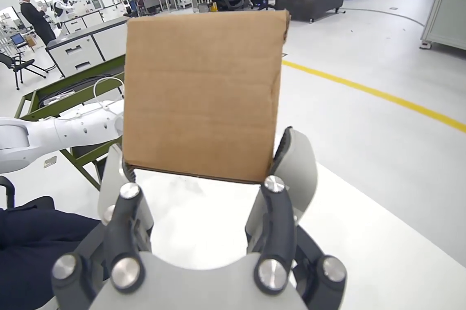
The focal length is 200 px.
- Please tell me whether the dark green cart located at (74, 94) or the carton located at (202, 94) is farther from the camera. Answer in JSON.
- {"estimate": "dark green cart"}
- To grasp the carton located at (202, 94), what opening width is needed? Use m. Answer in JSON.
- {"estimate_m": 0.076}
